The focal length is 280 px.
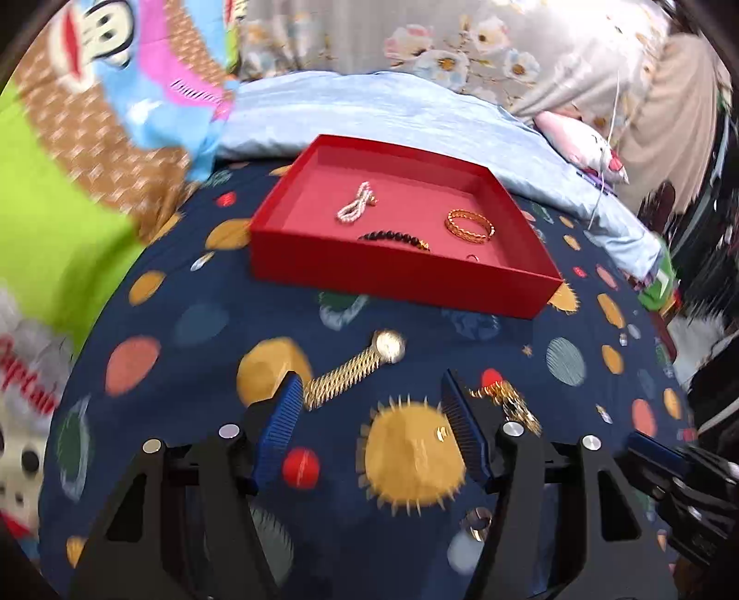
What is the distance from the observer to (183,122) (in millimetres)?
272

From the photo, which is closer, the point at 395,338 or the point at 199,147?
the point at 395,338

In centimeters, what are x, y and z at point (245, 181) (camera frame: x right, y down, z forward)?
(-15.7, -15.0, 31.2)

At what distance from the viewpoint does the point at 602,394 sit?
0.18 metres

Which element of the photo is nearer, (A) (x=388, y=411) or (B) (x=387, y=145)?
(A) (x=388, y=411)

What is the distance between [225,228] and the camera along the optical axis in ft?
0.80

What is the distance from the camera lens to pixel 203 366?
0.503 feet

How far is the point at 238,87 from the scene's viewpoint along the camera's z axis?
0.53m

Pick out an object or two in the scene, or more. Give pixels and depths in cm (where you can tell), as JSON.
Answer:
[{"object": "gold chain necklace", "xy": [506, 397]}, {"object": "gold watch", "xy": [356, 367], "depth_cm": 17.4}, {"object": "dark bead bracelet", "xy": [393, 237]}, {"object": "small hoop earring", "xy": [478, 522]}, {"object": "pearl strand", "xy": [354, 208]}, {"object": "pale blue quilt", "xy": [393, 111], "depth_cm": 55.1}]

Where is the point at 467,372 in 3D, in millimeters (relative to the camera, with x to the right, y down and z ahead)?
(68, 50, 184)

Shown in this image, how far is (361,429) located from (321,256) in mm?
112

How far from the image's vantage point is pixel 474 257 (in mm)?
273

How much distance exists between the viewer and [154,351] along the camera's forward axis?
15.0 centimetres

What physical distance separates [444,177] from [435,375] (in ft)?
0.97

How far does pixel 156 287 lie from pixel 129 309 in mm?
30

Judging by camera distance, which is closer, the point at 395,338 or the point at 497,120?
the point at 395,338

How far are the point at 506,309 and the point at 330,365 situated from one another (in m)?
0.15

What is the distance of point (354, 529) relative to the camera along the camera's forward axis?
11.0cm
